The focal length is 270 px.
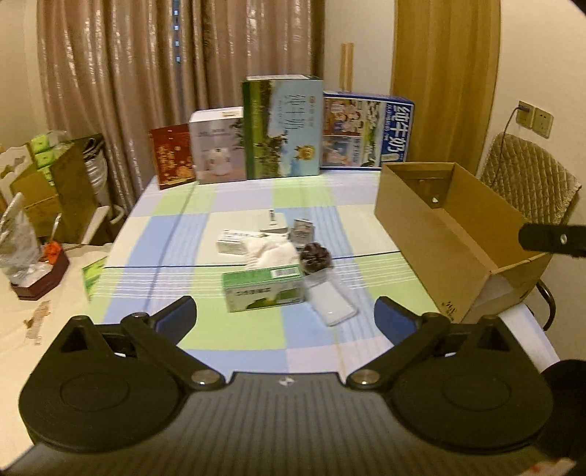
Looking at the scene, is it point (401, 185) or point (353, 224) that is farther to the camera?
point (353, 224)

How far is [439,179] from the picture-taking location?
22.24 inches

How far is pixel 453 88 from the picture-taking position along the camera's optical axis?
0.735 meters

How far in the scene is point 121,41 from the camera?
3.413ft

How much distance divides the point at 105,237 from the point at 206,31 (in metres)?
1.249

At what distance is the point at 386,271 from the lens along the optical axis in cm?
46.0

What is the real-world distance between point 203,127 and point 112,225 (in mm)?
1131

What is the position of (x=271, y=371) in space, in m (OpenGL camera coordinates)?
(-0.018, -0.175, -0.315)

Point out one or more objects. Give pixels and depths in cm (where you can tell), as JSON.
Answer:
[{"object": "white glove", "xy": [273, 253], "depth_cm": 43.3}, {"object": "open cardboard box", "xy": [421, 223], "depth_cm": 41.3}, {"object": "checked tablecloth", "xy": [176, 234], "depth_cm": 54.0}, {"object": "curtains", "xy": [147, 73], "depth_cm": 122.0}, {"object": "green carton", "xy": [264, 289], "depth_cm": 37.8}, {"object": "clear white-filled bottle", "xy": [331, 302]}]

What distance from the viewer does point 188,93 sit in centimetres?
130.1

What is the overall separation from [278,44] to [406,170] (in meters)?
1.219

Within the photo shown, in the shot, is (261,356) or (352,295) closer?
(261,356)

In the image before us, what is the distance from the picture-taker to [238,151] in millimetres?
674

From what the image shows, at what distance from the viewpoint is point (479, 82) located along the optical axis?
71.9 cm

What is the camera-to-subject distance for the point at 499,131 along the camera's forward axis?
2.570 ft

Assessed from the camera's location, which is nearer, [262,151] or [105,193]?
[262,151]

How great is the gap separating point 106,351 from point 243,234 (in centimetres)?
44.1

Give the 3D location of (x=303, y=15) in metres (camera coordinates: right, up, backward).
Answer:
(0.095, 1.194, -1.155)
